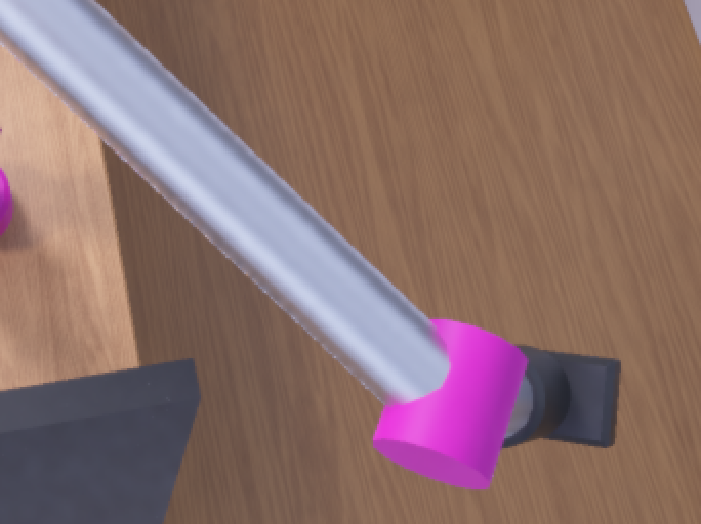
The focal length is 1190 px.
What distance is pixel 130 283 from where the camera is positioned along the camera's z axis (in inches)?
66.12

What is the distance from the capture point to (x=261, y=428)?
5.418ft

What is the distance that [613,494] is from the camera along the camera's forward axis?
1714mm

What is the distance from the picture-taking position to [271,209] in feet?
1.68

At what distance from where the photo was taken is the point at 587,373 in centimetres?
67.6

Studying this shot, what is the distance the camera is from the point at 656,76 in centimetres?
193.4

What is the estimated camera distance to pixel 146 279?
1686 millimetres
